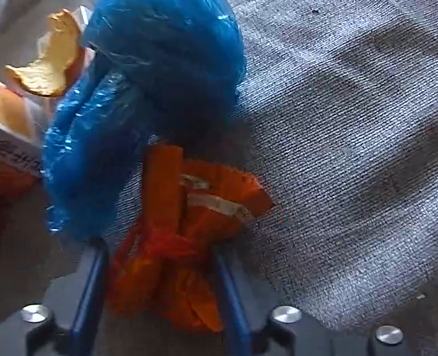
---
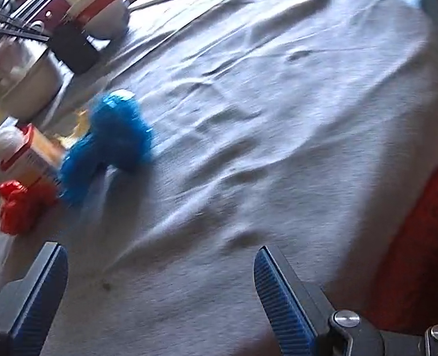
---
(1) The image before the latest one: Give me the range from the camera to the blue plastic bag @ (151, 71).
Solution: Approximately 0.119 m.
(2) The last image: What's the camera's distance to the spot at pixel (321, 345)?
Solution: Its depth is about 0.077 m.
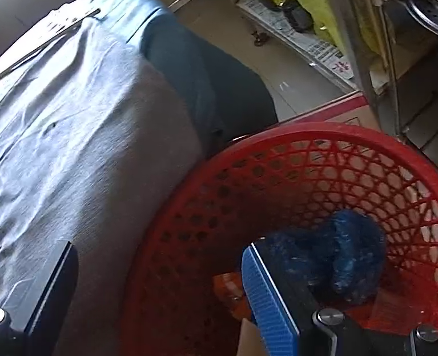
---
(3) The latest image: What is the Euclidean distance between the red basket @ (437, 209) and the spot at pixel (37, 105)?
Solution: Looks like 0.438 m.
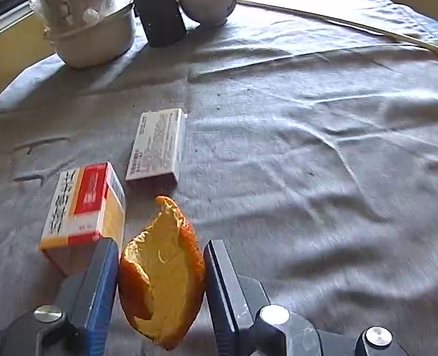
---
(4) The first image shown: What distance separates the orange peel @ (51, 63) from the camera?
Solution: Looks like 0.178 m.
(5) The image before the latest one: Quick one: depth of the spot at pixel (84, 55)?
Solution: It's roughly 0.393 m from the lens.
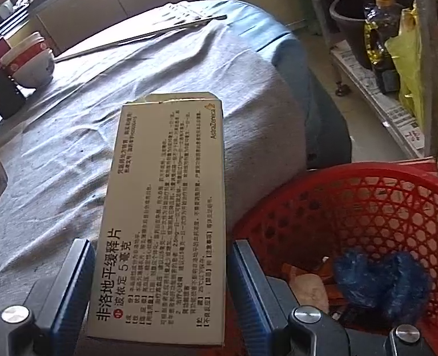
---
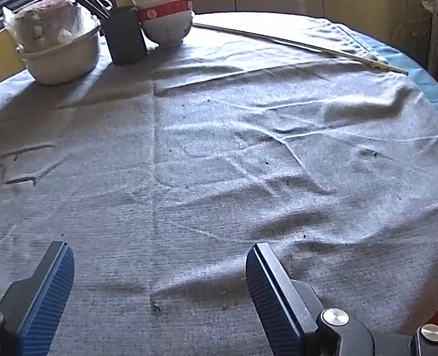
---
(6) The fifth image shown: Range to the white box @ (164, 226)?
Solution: That's 0.122 m.
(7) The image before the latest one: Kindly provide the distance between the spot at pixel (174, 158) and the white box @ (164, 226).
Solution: They're about 0.029 m apart.
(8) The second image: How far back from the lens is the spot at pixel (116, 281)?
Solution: Roughly 0.265 m.
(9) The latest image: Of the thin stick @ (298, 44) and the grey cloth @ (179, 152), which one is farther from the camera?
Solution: It's the thin stick.
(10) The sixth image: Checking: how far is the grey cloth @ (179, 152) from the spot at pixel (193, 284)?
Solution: Best guess: 0.180 m.
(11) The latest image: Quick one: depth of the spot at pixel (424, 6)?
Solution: That's 1.219 m.
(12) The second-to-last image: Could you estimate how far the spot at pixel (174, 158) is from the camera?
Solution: About 0.137 m.
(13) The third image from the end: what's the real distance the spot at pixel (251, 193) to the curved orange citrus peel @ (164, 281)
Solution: About 0.181 m, straight-line.
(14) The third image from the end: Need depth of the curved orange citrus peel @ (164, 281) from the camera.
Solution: That's 0.119 m.
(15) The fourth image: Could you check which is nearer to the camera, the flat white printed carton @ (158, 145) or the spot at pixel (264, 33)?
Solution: Should be the flat white printed carton @ (158, 145).
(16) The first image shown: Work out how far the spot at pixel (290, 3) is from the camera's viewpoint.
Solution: Estimated at 0.165 m.
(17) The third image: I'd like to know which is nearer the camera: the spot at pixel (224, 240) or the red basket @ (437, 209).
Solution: I'd say the red basket @ (437, 209).
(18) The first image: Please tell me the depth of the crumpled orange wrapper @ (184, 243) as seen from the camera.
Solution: Around 0.122 m.
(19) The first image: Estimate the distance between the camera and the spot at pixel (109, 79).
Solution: The spot at pixel (109, 79) sits about 0.120 m away.
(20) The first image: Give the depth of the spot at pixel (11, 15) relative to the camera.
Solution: Close to 0.307 m.
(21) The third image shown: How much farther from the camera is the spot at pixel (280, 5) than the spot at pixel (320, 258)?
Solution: Looks like 0.529 m.
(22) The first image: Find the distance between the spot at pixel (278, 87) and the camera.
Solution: It's about 0.153 m away.
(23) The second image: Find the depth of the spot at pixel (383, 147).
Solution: Around 0.215 m.
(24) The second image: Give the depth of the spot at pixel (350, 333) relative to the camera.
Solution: Its depth is about 0.077 m.
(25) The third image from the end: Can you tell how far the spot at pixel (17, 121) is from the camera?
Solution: Its depth is about 0.482 m.
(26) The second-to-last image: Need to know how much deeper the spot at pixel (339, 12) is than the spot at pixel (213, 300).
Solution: 0.854 m, approximately.
